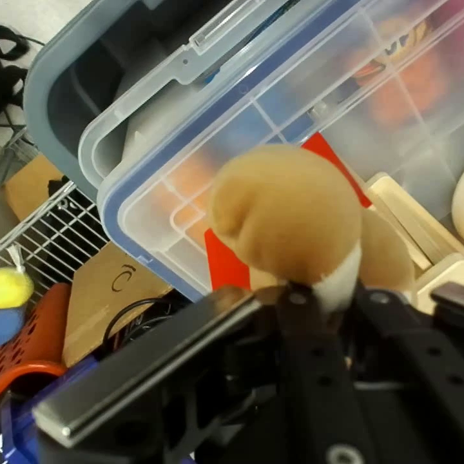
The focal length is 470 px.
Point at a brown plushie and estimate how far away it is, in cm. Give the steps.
Position in the image: (292, 223)
Edges: (272, 275), (354, 192)
Size in pixels = √((354 - 272)² + (275 - 192)²) = 117 px
Actual size ≈ 3.8 cm
Depth = focal length × actual size / size in pixels = 470 × 3.8 / 117 = 15.3 cm
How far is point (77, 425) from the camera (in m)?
0.083
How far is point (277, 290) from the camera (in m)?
0.140
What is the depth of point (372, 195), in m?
0.356
